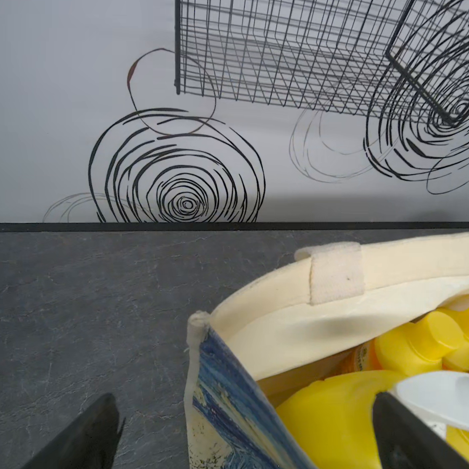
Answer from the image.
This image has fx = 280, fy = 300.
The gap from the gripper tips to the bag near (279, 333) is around 9.2 centimeters.
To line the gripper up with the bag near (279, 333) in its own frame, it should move 2.3 centimeters to the right and 4.5 centimeters down.
